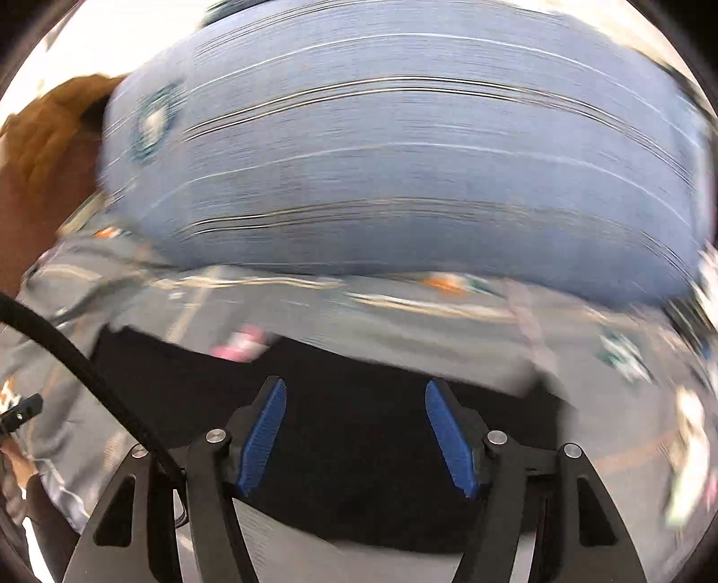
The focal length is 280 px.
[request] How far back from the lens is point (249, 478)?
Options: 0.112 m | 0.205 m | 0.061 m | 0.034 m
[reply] 0.061 m
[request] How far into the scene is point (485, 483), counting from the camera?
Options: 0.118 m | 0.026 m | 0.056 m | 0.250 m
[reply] 0.056 m
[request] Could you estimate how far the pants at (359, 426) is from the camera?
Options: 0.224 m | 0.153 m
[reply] 0.224 m
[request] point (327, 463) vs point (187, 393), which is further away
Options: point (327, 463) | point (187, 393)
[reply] point (187, 393)
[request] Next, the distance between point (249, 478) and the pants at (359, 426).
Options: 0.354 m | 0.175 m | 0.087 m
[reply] 0.175 m
